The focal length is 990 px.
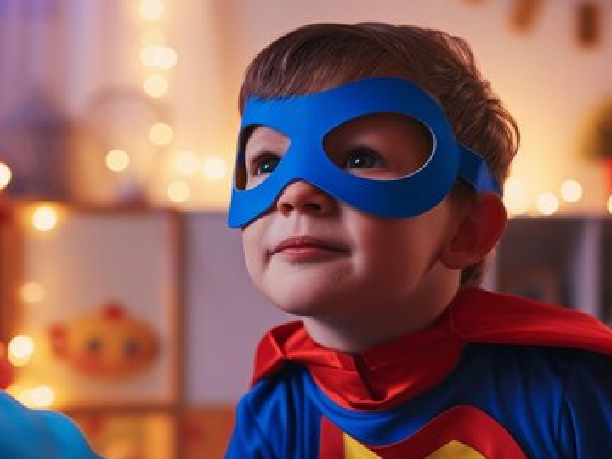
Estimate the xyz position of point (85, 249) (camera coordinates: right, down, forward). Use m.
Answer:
(-0.59, 0.05, 2.62)

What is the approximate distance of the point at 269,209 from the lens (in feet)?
2.91

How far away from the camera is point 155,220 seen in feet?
8.72

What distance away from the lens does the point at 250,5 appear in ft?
10.5

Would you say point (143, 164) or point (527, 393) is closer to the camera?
point (527, 393)

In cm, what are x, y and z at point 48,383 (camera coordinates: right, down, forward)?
(-67, 40, 258)

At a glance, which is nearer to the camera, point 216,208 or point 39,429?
point 39,429

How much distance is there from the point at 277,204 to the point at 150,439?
1902 mm

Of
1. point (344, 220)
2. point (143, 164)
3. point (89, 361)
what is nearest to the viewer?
point (344, 220)

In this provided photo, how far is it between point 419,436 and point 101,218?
6.09ft

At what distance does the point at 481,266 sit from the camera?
1029 mm

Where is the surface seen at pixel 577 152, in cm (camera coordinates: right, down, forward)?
(90, -26, 334)

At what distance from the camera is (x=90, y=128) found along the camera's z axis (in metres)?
2.99

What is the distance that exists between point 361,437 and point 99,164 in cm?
219

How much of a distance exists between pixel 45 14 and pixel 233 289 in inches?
41.9

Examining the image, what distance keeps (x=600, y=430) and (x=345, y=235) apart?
27 cm

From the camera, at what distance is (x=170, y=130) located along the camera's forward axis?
10.0ft

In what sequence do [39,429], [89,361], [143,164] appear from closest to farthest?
[39,429], [89,361], [143,164]

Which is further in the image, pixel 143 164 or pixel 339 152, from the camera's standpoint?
pixel 143 164

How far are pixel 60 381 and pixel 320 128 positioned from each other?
74.9 inches

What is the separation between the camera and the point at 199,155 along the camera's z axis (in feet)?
10.3

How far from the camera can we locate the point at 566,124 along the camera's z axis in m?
3.35

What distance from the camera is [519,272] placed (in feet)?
9.88
